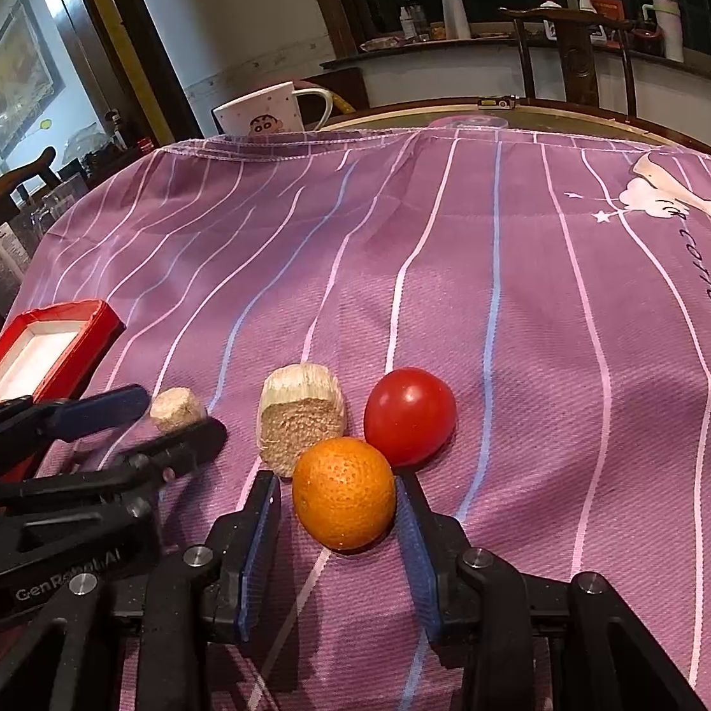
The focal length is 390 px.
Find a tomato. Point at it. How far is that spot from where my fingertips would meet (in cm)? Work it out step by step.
Where the fingertips would meet: at (335, 488), depth ≈ 12.9 cm
Tomato: at (411, 408), depth ≈ 12.1 cm
Forward = object depth - fingertip depth = 12.1 - 12.9 = -0.8 cm
Right of the fingertips ≈ 2.4 cm
Down from the fingertips ≈ -2.8 cm
Straight-line distance = sqrt(forward^2 + right^2 + down^2) = sqrt((-0.8)^2 + 2.4^2 + (-2.8)^2) = 3.8 cm
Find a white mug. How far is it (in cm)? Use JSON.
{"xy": [269, 109], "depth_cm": 36.1}
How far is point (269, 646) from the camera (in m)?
0.10
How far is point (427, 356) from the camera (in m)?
0.15
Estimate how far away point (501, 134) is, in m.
0.32
